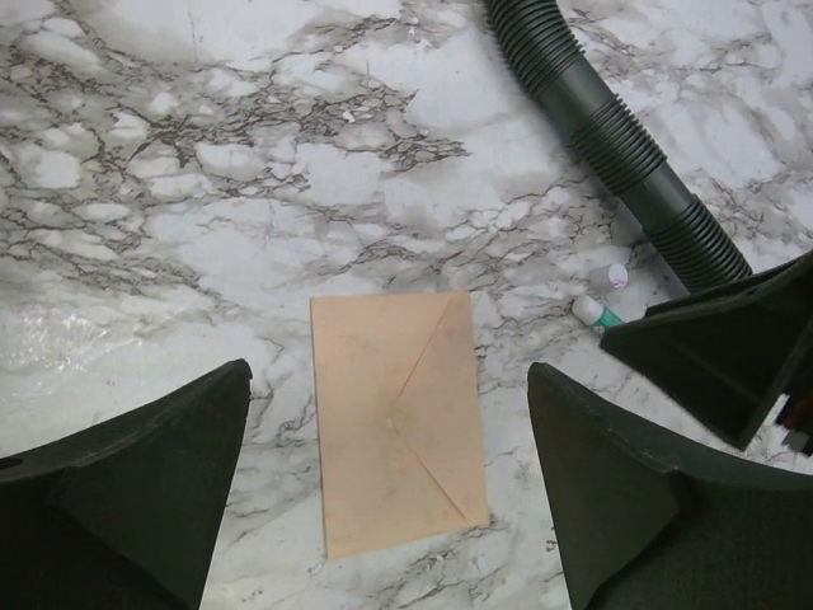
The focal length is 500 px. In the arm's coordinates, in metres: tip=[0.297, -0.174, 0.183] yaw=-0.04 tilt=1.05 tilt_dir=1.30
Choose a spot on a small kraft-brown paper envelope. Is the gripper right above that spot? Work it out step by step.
Small kraft-brown paper envelope: at (396, 365)
Where the gripper would land: (294, 376)
Error right in the picture: about 0.067 m
Error up in the picture: about 0.008 m
Picture right, in the arm's axes = (cos(yaw), sin(yaw)) = (cos(-0.04), sin(-0.04)) = (0.999, -0.040)
Picture up, in the arm's axes = (-sin(yaw), cos(yaw)) = (0.040, 0.999)
Move = error right * picture right + error up * picture up = 0.067 * (0.999, -0.040) + 0.008 * (0.040, 0.999) = (0.067, 0.005) m
New position = tip + move = (0.297, -0.174) + (0.067, 0.005) = (0.364, -0.169) m
Length of the move = sqrt(0.067^2 + 0.005^2) = 0.067 m
Lined up (within 0.02 m)? 0.067 >= 0.02, so no
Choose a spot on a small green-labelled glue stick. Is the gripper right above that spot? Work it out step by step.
Small green-labelled glue stick: at (588, 310)
Where the gripper would land: (294, 376)
Error right in the picture: about 0.214 m
Error up in the picture: about 0.049 m
Picture right, in the arm's axes = (cos(yaw), sin(yaw)) = (cos(-0.04), sin(-0.04)) = (0.999, -0.040)
Picture up, in the arm's axes = (-sin(yaw), cos(yaw)) = (0.040, 0.999)
Move = error right * picture right + error up * picture up = 0.214 * (0.999, -0.040) + 0.049 * (0.040, 0.999) = (0.216, 0.040) m
New position = tip + move = (0.297, -0.174) + (0.216, 0.040) = (0.513, -0.134) m
Length of the move = sqrt(0.216^2 + 0.040^2) = 0.220 m
Lined up (within 0.02 m)? 0.220 >= 0.02, so no
